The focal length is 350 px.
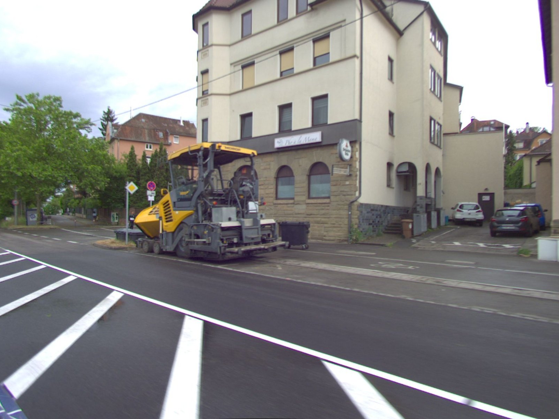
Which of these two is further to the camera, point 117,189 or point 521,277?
point 117,189

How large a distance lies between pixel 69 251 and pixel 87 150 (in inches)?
1064

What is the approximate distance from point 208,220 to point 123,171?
101ft

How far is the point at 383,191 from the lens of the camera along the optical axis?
20451 millimetres

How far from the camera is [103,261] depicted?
10.8 m

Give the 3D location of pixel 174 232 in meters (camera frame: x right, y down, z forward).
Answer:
(-3.87, 0.81, 12.63)

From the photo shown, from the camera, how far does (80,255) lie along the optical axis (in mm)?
12513

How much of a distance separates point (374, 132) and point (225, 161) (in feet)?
30.6

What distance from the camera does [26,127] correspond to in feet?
106

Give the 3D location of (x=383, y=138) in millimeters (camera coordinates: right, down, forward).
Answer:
(5985, -3982, 20397)

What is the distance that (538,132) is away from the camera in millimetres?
81604

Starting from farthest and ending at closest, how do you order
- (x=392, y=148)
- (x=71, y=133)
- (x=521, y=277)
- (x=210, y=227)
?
(x=71, y=133) > (x=392, y=148) > (x=210, y=227) > (x=521, y=277)

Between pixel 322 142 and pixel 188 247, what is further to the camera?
pixel 322 142

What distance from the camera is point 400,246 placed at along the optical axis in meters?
15.9

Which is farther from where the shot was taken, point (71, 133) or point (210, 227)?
point (71, 133)

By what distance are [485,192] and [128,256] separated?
86.2 feet

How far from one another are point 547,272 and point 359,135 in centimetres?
990

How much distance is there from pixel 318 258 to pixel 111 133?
5399 centimetres

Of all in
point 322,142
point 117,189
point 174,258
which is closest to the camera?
point 174,258

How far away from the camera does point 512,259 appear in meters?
12.2

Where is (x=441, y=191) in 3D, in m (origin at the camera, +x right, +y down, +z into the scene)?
(11.14, -1.20, 24.68)

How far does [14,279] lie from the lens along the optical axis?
7.69m

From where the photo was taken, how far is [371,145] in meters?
19.1
